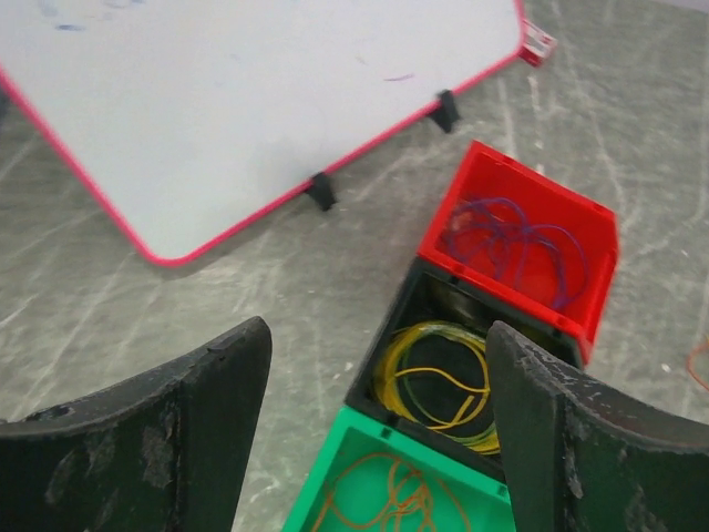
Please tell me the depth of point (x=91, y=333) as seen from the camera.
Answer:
393 mm
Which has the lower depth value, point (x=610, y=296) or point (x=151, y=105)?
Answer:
Point (x=151, y=105)
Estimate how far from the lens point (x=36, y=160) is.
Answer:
431 mm
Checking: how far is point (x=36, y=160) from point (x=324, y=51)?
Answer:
264 mm
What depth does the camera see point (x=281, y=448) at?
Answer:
382 mm
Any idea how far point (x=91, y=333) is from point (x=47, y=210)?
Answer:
114 mm
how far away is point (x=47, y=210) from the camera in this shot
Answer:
419 mm
